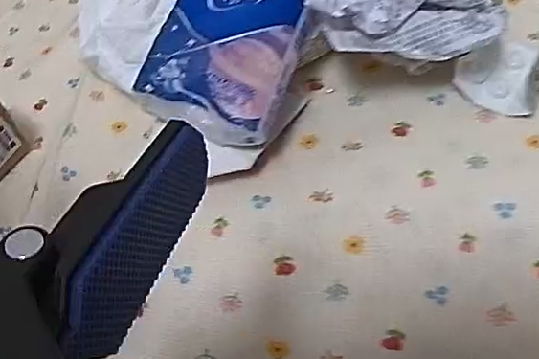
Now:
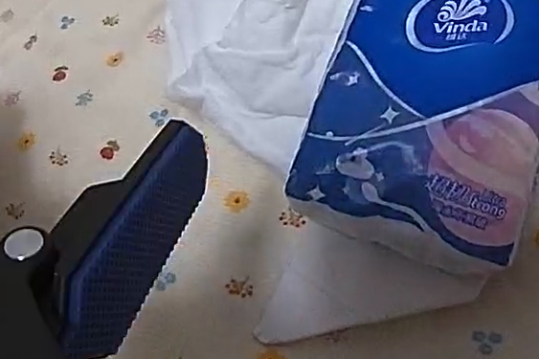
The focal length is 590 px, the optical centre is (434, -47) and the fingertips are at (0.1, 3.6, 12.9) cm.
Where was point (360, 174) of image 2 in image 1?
[172, 75]
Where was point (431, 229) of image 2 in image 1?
[211, 108]
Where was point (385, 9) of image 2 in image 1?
out of view
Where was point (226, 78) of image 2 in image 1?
[111, 42]
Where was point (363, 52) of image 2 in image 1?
[183, 12]
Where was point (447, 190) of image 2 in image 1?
[218, 82]
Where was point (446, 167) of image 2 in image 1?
[218, 69]
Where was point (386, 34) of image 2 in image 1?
[197, 2]
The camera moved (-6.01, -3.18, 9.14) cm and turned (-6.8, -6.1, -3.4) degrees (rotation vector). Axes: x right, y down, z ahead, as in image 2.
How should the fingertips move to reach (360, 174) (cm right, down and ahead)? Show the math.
In image 1: (172, 75)
Lens distortion: noticeable, but triangulation still works here
With the camera's turn undone = (172, 75) rotated by (6.8, 6.1, 3.4) degrees = (243, -13)
Parallax in y = -13 − 174 = -187 px
Pixels from centre = -13 − (-47) = 34 px
Depth = (focal length × move down − pixels from centre × move ahead) / parallax = (590 × (-3.18) − 34 × 9.14) / (-187) = (-1876.2 − 310.76) / (-187) = -2186.96 / (-187) = 11.7 cm
Right of the camera ≈ -1.6 cm
Down from the camera ≈ 4.6 cm
Offset = (right, down, depth) − fingertips = (-1.6, 4.6, 11.7) − (0.1, 3.6, 12.9) = (-1.7, 1.0, -1.2) cm
Between the fingers? yes
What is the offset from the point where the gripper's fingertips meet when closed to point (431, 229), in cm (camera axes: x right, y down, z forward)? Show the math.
In image 1: (211, 108)
Lens distortion: noticeable, but triangulation still works here
With the camera's turn undone = (211, 108) rotated by (6.8, 6.1, 3.4) degrees = (278, 20)
Parallax in y = 20 − 229 = -209 px
Pixels from centre = 20 − (-47) = 67 px
Depth = (focal length × move down − pixels from centre × move ahead) / parallax = (590 × (-3.18) − 67 × 9.14) / (-209) = (-1876.2 − 612.38) / (-209) = -2488.58 / (-209) = 11.9 cm
Right of the camera ≈ -0.1 cm
Down from the camera ≈ 6.0 cm
Offset = (right, down, depth) − fingertips = (-0.1, 6.0, 11.9) − (0.1, 3.6, 12.9) = (-0.2, 2.4, -1.0) cm
Between the fingers? no
